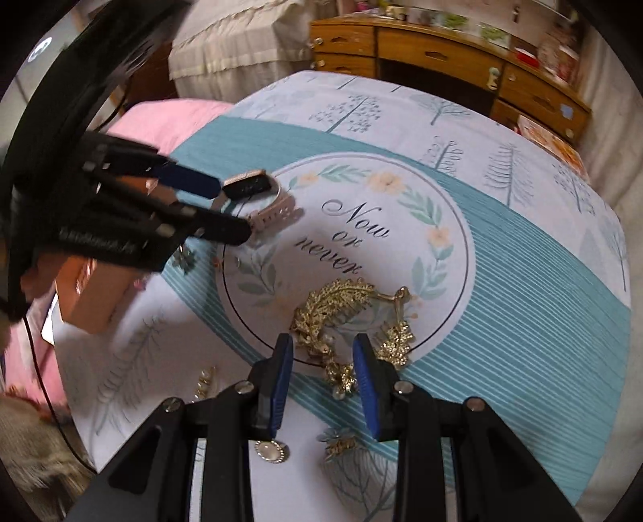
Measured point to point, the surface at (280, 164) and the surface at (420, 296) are 7 inches apart.
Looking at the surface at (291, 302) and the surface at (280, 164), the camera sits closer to the surface at (291, 302).
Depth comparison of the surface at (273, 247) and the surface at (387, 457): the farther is the surface at (273, 247).
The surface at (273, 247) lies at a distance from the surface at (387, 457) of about 7 inches.
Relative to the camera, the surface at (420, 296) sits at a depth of 6 inches.
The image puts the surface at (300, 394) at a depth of 5 inches.
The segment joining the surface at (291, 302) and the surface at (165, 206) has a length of 4 inches.
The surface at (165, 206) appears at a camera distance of 4 inches.
